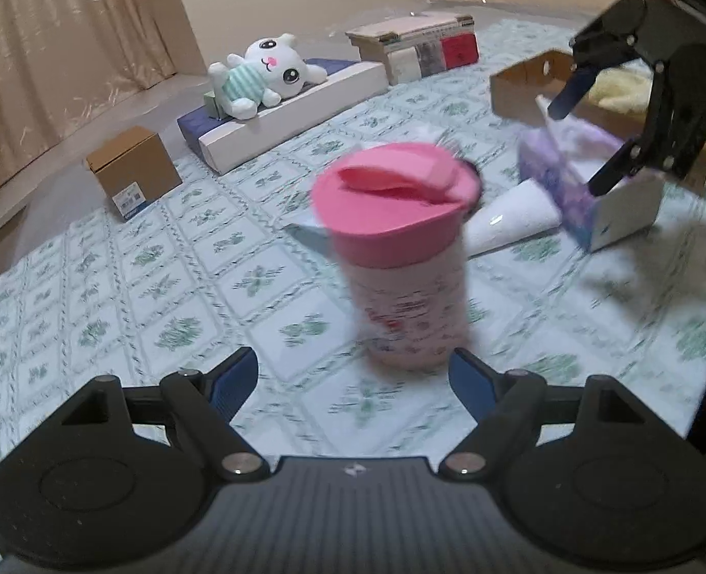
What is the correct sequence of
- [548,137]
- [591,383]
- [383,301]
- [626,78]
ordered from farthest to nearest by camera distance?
[626,78] > [548,137] > [383,301] > [591,383]

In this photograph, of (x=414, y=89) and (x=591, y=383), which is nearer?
(x=591, y=383)

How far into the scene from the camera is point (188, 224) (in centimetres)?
47.7

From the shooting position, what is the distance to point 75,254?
50.7 centimetres

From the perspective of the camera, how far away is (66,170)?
0.916 m

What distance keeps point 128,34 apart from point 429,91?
175.6 cm

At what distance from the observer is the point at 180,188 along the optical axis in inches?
22.34

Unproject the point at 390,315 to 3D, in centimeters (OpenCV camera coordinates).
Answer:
(2.3, 1.7, 23.3)

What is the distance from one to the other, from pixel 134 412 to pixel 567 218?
35.5 centimetres

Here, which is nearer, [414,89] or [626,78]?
[626,78]

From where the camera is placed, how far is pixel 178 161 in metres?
0.651

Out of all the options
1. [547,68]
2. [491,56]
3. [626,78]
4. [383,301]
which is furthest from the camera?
[491,56]

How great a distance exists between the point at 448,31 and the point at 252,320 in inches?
27.46

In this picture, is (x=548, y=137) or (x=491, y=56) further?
(x=491, y=56)

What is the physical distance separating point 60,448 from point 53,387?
393 mm

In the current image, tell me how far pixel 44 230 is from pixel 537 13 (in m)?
1.750

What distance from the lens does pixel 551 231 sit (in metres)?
0.327

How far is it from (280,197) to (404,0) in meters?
1.664

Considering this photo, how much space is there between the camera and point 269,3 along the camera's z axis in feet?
3.818

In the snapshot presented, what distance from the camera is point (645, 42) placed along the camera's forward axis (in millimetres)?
168

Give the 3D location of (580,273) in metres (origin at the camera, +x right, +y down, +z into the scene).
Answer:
(0.197, -0.009, 0.288)

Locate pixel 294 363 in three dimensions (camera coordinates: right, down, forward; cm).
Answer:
(-4.6, 6.1, 29.7)

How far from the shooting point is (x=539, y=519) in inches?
1.76
